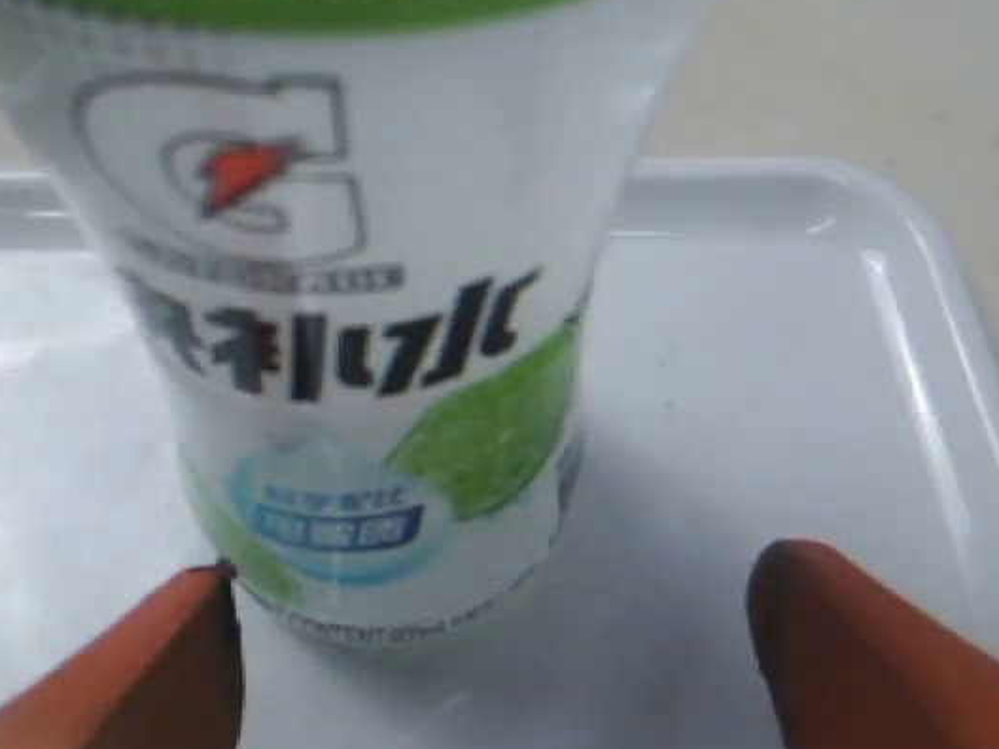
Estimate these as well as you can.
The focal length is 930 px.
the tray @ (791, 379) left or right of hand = right
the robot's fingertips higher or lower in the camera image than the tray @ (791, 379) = lower
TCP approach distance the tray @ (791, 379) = 0.095 m
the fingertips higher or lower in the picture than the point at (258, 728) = higher
